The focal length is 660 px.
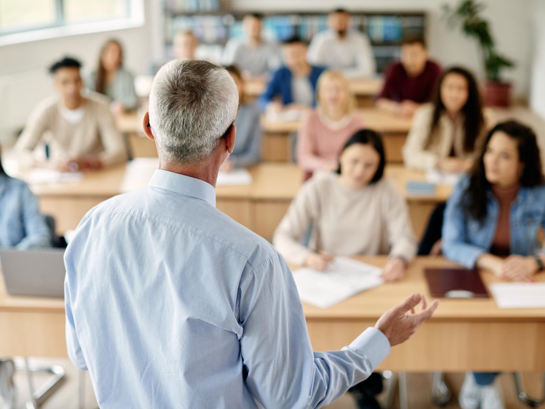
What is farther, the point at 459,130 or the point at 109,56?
the point at 109,56

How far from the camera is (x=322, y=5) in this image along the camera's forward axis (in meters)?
9.33

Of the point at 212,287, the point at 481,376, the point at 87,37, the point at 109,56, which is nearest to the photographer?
the point at 212,287

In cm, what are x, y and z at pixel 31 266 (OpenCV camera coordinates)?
(-85, 22, 234)

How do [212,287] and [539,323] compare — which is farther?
[539,323]

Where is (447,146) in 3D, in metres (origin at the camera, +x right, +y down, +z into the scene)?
(1.09, -0.36, 4.14)

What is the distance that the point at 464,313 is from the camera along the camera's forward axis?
2307 millimetres

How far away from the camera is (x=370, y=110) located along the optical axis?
5.75m

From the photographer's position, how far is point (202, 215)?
1231 millimetres

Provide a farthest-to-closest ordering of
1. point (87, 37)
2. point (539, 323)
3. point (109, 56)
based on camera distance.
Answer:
point (87, 37) → point (109, 56) → point (539, 323)

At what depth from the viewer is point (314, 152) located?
13.9 feet

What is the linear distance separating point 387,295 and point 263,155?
9.86 feet

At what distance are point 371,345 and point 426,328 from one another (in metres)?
0.96

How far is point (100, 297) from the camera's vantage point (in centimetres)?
133

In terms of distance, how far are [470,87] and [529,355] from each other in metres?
2.13

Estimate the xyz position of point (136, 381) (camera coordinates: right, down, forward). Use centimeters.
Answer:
(-27, 35, 133)

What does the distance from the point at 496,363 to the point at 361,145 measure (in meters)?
1.01

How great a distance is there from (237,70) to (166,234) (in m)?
3.17

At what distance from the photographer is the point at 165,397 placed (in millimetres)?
1315

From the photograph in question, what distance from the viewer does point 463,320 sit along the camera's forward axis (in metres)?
2.33

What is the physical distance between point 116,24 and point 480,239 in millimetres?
7154

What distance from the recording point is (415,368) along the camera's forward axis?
2.42 m

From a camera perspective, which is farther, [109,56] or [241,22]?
[241,22]
